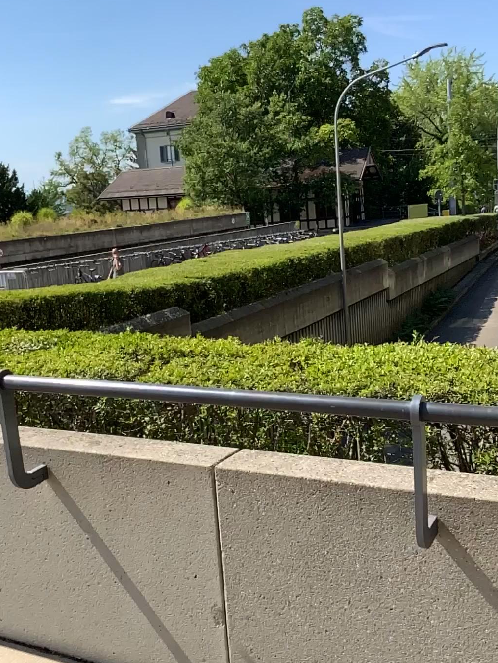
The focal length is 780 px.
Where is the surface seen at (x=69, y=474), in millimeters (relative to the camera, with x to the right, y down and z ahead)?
(-601, 480, 2643)

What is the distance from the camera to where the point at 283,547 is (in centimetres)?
229

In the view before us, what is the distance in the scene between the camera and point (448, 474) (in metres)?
2.07

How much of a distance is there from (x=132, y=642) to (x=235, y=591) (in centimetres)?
50

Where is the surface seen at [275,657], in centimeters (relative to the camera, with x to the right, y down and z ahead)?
(8, 100, 239)

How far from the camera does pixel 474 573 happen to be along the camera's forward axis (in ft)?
6.68

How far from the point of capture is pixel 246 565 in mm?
2367

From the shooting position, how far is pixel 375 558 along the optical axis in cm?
216

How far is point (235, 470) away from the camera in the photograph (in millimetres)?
2347

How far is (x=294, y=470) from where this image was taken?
7.40 feet

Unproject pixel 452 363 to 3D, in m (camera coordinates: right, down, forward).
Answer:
(0.86, 0.14, 3.27)

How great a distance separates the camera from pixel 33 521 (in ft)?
9.08

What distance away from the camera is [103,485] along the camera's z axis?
8.46 ft
